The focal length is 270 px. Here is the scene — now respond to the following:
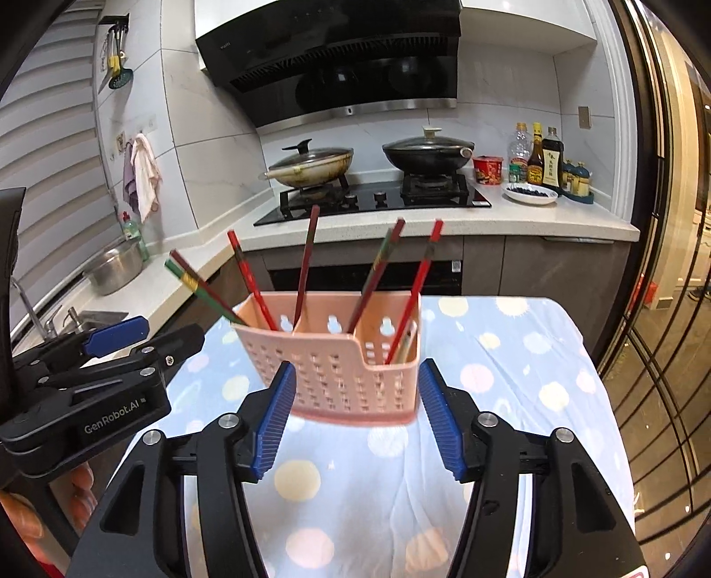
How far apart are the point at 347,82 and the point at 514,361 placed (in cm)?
109.4

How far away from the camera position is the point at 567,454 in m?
0.054

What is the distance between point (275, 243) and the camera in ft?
2.537

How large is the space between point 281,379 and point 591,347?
1224mm

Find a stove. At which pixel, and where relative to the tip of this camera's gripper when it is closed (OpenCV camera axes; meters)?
(378,200), offset (0.063, -0.338, 0.679)

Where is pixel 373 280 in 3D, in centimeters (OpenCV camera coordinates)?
(1.4, -1.7, 25.0)

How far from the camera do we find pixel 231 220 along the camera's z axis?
0.962 metres

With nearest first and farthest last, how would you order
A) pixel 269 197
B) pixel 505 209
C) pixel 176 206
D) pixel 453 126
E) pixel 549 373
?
pixel 549 373 < pixel 505 209 < pixel 176 206 < pixel 453 126 < pixel 269 197

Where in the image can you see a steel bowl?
(113,266)

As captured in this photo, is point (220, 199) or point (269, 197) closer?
point (220, 199)

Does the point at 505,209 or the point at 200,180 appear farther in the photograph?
the point at 200,180

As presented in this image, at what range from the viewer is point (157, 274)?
687mm

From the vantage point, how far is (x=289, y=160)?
2.834 feet

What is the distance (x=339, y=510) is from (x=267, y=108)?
131.6 centimetres

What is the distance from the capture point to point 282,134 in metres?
1.105

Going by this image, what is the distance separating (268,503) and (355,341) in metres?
0.208

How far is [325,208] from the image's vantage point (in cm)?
87.4

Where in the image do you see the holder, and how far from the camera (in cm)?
[337,373], 25.6 cm

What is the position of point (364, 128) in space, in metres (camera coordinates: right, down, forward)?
(0.029, -0.748, 1.049)

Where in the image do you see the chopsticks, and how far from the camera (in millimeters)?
(305, 270), 277 millimeters

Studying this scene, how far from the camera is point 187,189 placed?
0.725m
